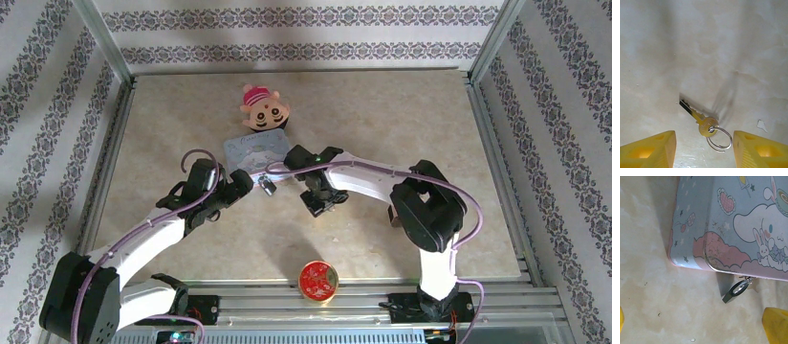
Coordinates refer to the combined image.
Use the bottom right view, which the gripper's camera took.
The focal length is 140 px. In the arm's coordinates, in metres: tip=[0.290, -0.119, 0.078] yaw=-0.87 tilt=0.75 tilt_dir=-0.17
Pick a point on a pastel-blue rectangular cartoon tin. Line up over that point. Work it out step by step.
Pastel-blue rectangular cartoon tin: at (740, 222)
Where the gripper would land: (658, 293)
Gap right in the image ~ 0.037 m
Gap up in the image ~ 0.064 m
Image right, in the arm's axes = (cos(yaw), sin(yaw)) = (cos(-0.87), sin(-0.87)) = (0.645, -0.764)
Image up, in the arm's axes = (-sin(yaw), cos(yaw)) = (0.764, 0.645)
Move = gap right * image right + gap up * image up = 0.037 * (0.645, -0.764) + 0.064 * (0.764, 0.645) = (0.073, 0.013) m
New position = tip + move = (0.290, -0.119) + (0.073, 0.013) = (0.363, -0.106) m
Length of the move = sqrt(0.073**2 + 0.013**2) = 0.074 m
Already lined up (within 0.02 m)? 0.074 >= 0.02, so no
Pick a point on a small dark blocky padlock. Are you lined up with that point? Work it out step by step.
Small dark blocky padlock: at (736, 291)
Where the gripper would land: (658, 293)
Gap right in the image ~ 0.080 m
Gap up in the image ~ -0.001 m
Image right, in the arm's axes = (cos(yaw), sin(yaw)) = (cos(-0.87), sin(-0.87)) = (0.645, -0.764)
Image up, in the arm's axes = (-sin(yaw), cos(yaw)) = (0.764, 0.645)
Move = gap right * image right + gap up * image up = 0.080 * (0.645, -0.764) + (-0.001) * (0.764, 0.645) = (0.051, -0.062) m
New position = tip + move = (0.290, -0.119) + (0.051, -0.062) = (0.341, -0.181) m
Length of the move = sqrt(0.051**2 + (-0.062)**2) = 0.080 m
Lined up (within 0.02 m)? 0.080 >= 0.02, so no
